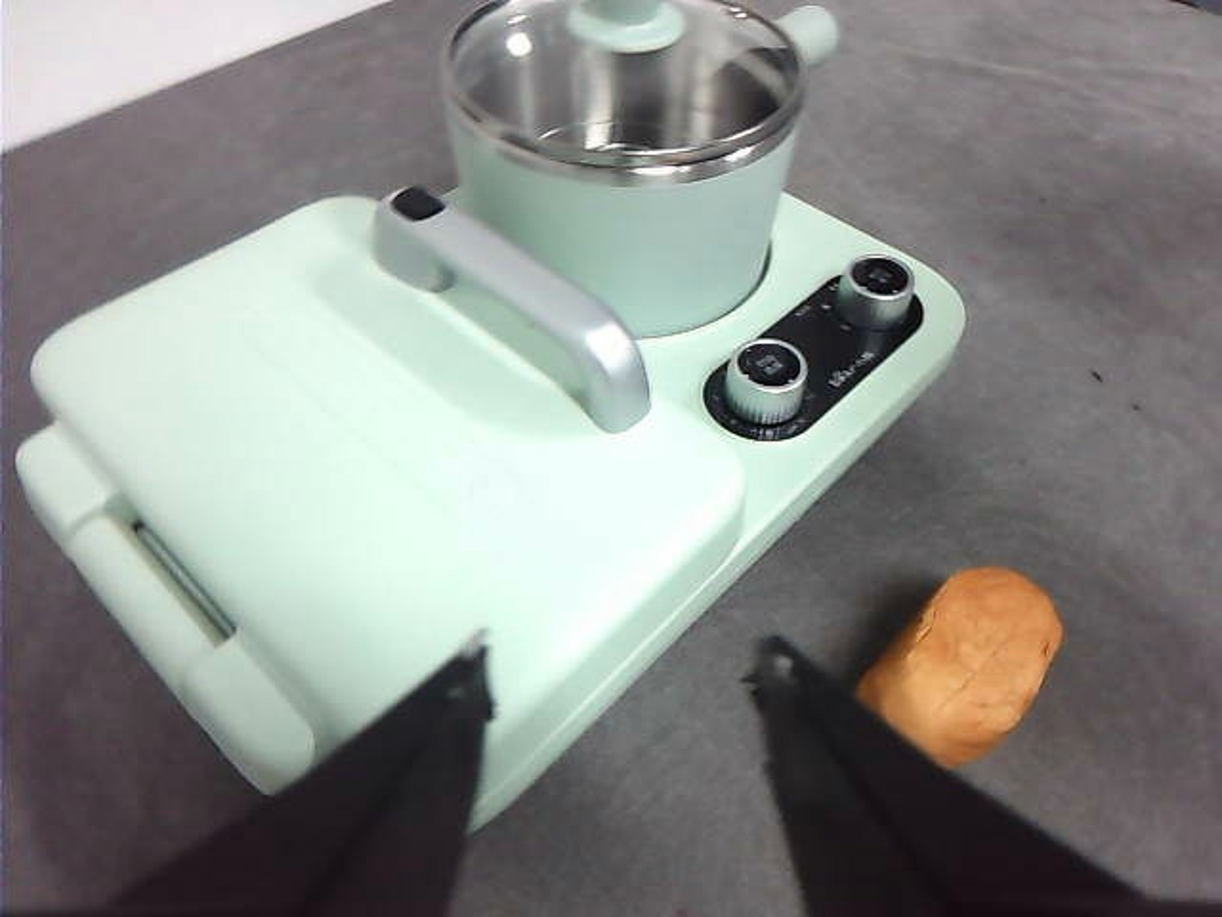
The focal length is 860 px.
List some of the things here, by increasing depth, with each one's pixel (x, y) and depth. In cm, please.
brown bread roll: [965, 673], 29.7 cm
mint green electric cooker: [552, 405], 32.9 cm

